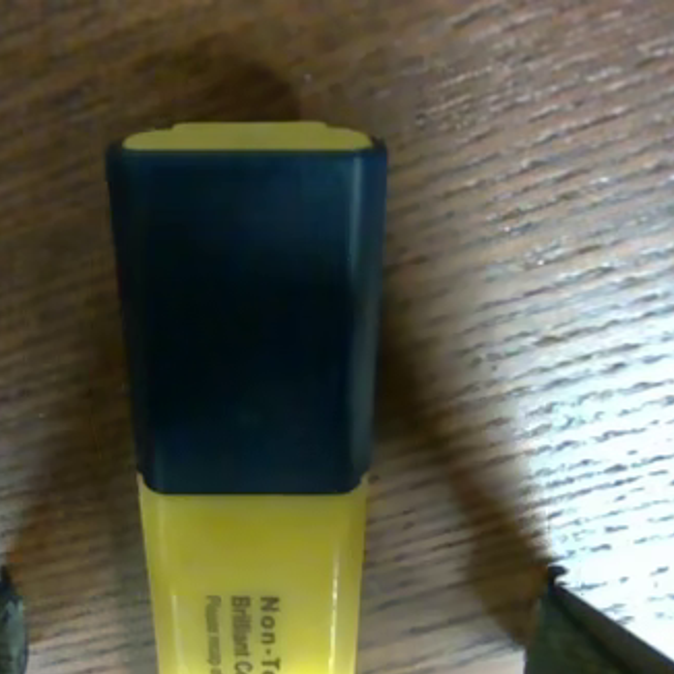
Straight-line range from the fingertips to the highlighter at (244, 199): 0.062 m.
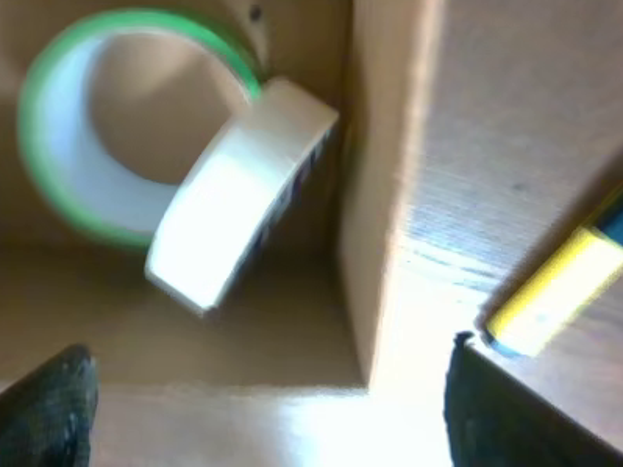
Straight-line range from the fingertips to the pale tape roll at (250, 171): 0.081 m.
